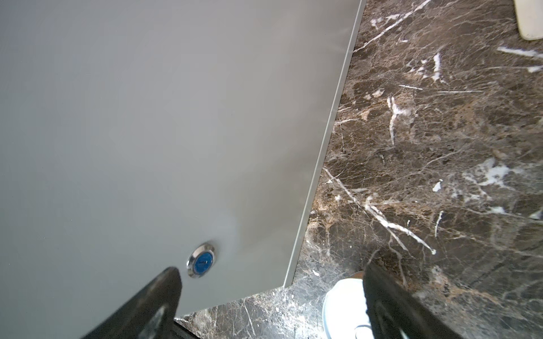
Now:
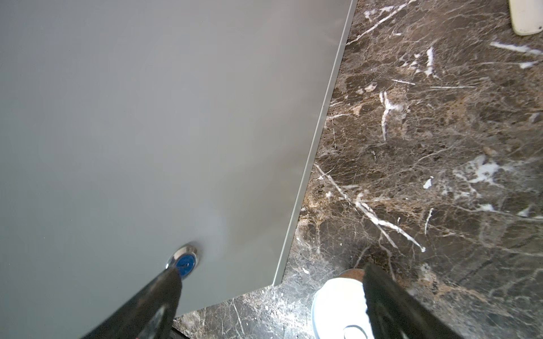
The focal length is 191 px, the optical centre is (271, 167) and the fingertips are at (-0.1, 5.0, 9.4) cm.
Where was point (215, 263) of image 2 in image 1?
[230, 262]
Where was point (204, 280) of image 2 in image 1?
[219, 277]
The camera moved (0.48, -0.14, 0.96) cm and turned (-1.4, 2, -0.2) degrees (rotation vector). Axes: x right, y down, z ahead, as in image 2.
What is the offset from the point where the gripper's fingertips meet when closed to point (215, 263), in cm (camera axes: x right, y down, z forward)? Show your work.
Match in image 1: (230, 262)
Lens distortion: small
With the camera's turn undone = (230, 262) rotated by (1.4, -2, 0.2) degrees = (223, 257)
Disparity in x = 223 - 215 = 8 px, too small to triangulate
Depth ≈ 17.7 cm
Right of the camera ≈ -5.2 cm
Down from the camera ≈ 8.3 cm
Offset = (right, down, depth) - fingertips = (-5.2, 8.3, 17.7) - (-0.1, 5.0, 9.4) = (-5.1, 3.3, 8.3) cm
Between the fingers? no
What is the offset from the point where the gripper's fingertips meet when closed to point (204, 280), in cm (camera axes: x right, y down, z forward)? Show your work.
Match in image 1: (219, 277)
Lens distortion: small
With the camera's turn undone = (219, 277) rotated by (1.4, -2, 0.2) degrees = (212, 272)
Disparity in x = 212 - 204 = 8 px, too small to triangulate
Depth ≈ 16.9 cm
Right of the camera ≈ -6.0 cm
Down from the camera ≈ 9.3 cm
Offset = (right, down, depth) - fingertips = (-6.0, 9.3, 16.9) - (-0.1, 5.0, 9.4) = (-5.9, 4.3, 7.5) cm
Between the fingers? no
